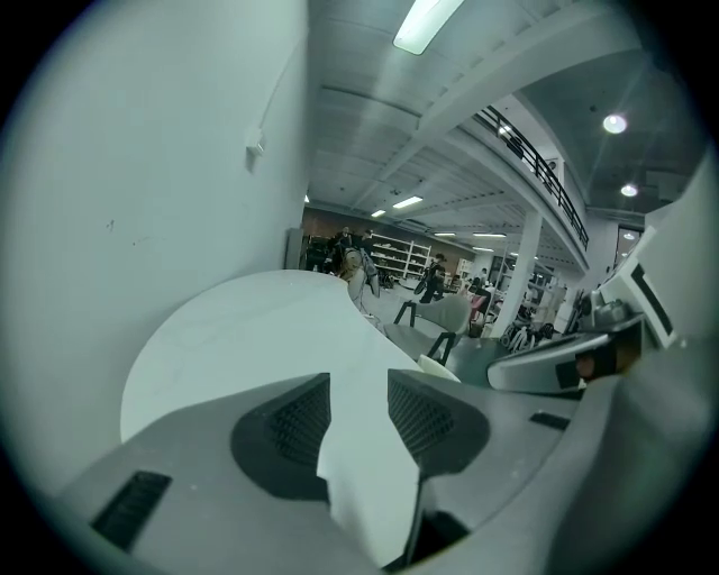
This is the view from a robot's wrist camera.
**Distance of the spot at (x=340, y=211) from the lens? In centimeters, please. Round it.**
The camera is separated from the spot at (x=340, y=211) by 473cm.

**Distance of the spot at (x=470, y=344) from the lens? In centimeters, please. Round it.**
The camera is separated from the spot at (x=470, y=344) by 232cm.

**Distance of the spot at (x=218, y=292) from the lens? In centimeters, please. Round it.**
The camera is separated from the spot at (x=218, y=292) by 47cm.

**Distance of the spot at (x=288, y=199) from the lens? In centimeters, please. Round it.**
The camera is separated from the spot at (x=288, y=199) by 132cm.

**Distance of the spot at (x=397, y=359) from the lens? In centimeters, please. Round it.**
The camera is separated from the spot at (x=397, y=359) by 37cm.

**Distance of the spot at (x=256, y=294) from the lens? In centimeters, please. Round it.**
The camera is separated from the spot at (x=256, y=294) by 54cm.

